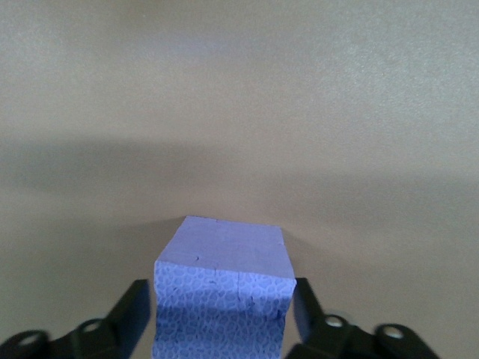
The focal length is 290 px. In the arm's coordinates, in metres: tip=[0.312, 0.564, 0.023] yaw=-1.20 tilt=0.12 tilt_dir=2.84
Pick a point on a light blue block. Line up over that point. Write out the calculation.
Light blue block: pixel (225, 282)
Spot straight below the gripper: (222, 286)
Gap right in the image ≈ 0.006 m
Gap up in the image ≈ 0.022 m
Image right, in the arm's axes = (cos(yaw), sin(yaw)) = (cos(-1.20), sin(-1.20)) = (0.362, -0.932)
Image up, in the arm's axes = (-sin(yaw), cos(yaw)) = (0.932, 0.362)
Move = gap right · image right + gap up · image up = 0.006 · (0.362, -0.932) + 0.022 · (0.932, 0.362) = (0.023, 0.002) m
Goal = tip + move = (0.312, 0.564) + (0.023, 0.002) = (0.335, 0.566) m
Length of the move = √(0.023² + 0.002²) = 0.023 m
Lined up to begin with (within 0.02 m)? 0.023 ≥ 0.02, so no
